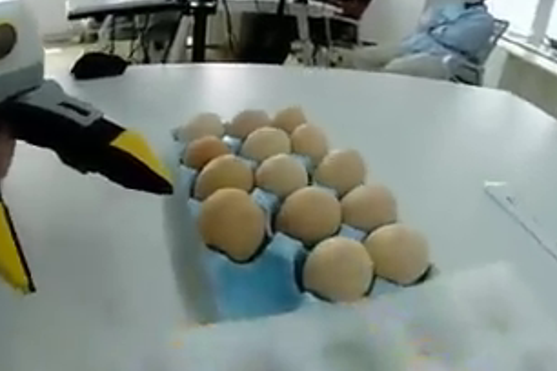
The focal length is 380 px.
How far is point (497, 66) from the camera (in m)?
2.762
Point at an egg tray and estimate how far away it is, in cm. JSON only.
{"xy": [221, 288], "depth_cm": 20.8}
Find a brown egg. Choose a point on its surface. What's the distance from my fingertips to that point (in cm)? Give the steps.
Where the fingertips would meet: at (346, 359), depth: about 12.8 cm
Brown egg: at (310, 215), depth: about 24.9 cm
Forward = object depth - fingertip depth = 24.9 - 12.8 = 12.1 cm
Right of the fingertips: about -1.4 cm
Down from the fingertips: about -4.7 cm
Straight-line distance = sqrt(forward^2 + right^2 + down^2) = sqrt(12.1^2 + (-1.4)^2 + (-4.7)^2) = 13.1 cm
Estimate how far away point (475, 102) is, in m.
0.790
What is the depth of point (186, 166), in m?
0.296
